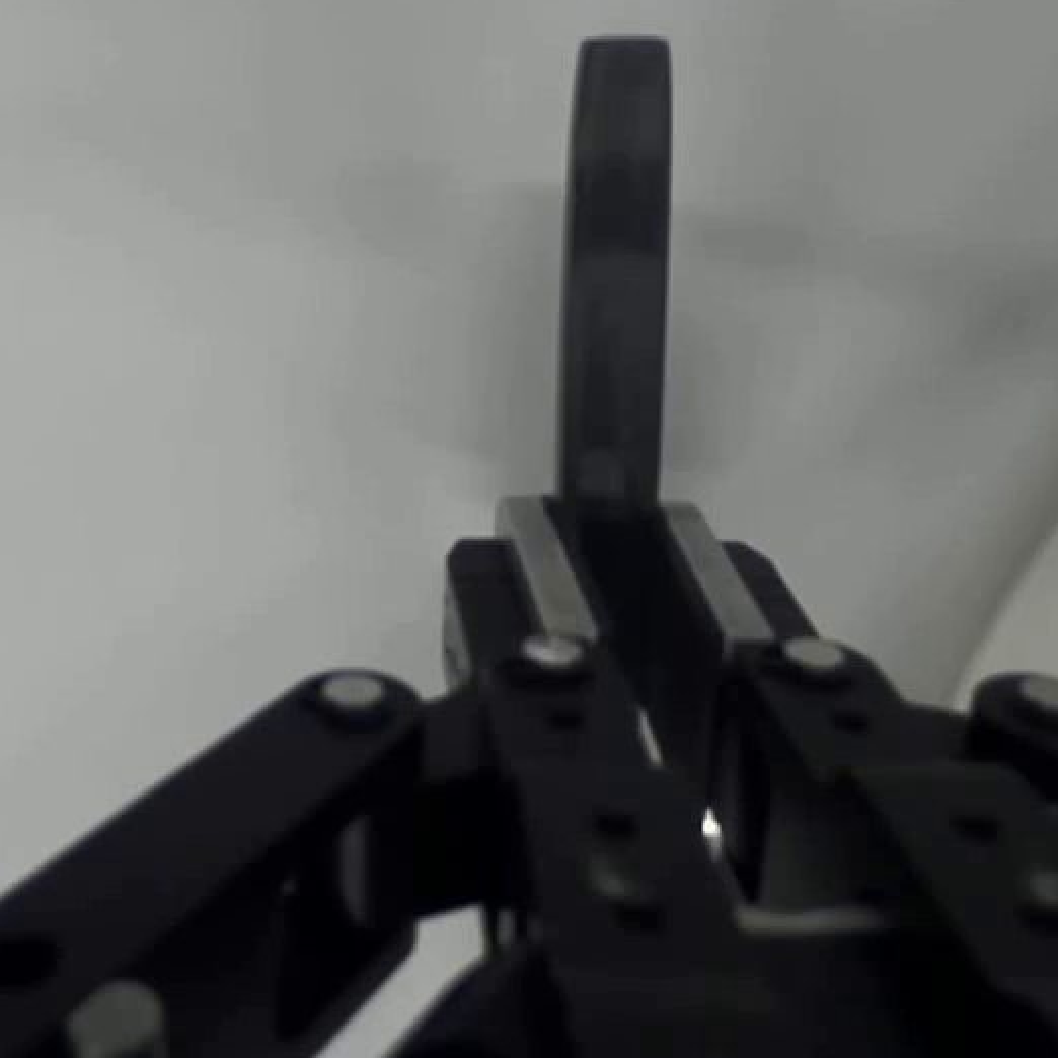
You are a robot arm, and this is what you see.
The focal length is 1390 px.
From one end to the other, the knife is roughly 5.3 cm.
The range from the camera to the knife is 16.0 cm.
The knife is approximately 1.2 cm in width.
